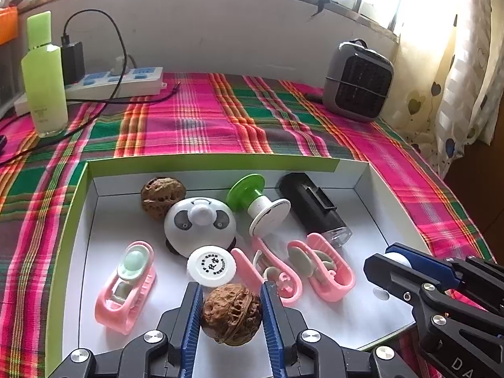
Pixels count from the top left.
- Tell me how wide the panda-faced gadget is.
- ~44mm
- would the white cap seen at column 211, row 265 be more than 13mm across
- yes
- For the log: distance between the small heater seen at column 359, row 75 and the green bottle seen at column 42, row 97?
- ~438mm
